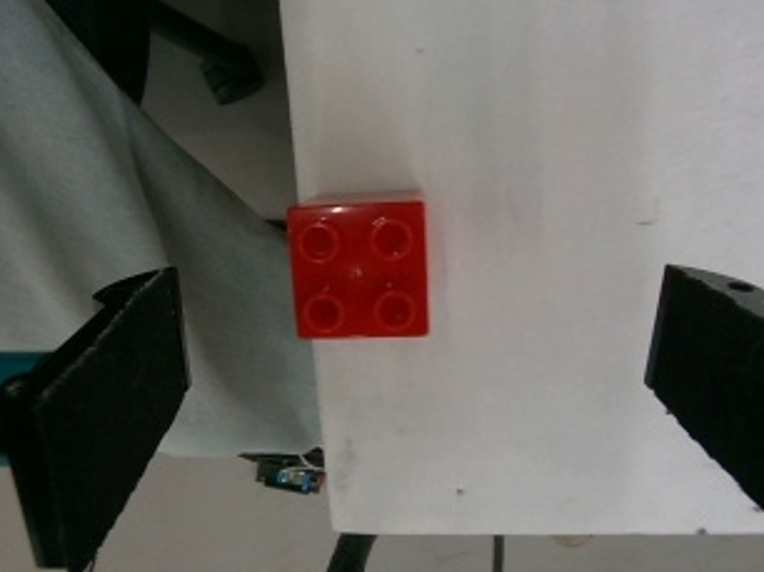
the brick, width
[meters] Tell me briefly. -> Just about 0.031 meters.
depth of the brick
[meters] Tell me briefly. -> Looks like 0.125 meters.
